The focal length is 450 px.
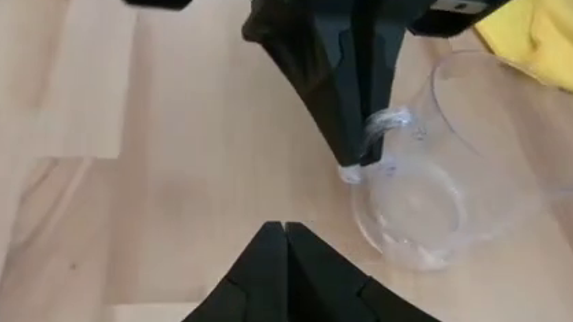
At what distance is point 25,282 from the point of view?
0.618 ft

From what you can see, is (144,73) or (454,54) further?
(454,54)

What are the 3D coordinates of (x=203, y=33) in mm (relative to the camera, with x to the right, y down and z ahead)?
(-57, -87, 301)

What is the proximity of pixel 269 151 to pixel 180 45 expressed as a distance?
0.324 feet

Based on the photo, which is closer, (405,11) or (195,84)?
(405,11)

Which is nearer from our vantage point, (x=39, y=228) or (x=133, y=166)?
(x=39, y=228)

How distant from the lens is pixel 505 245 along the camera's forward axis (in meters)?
0.254

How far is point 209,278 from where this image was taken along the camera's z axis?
20.8 cm

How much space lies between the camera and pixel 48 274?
192mm

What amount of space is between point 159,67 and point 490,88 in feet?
0.753

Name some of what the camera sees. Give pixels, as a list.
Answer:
- small clear cup (455, 176)

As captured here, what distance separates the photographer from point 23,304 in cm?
18.3

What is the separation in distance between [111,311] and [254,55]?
18.4cm

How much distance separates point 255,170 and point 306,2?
0.101m

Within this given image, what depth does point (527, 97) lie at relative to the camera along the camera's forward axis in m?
0.329

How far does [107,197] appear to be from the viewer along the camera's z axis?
220 millimetres

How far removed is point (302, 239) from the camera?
0.095 m

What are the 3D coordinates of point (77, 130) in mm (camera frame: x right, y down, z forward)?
(-116, -17, 238)
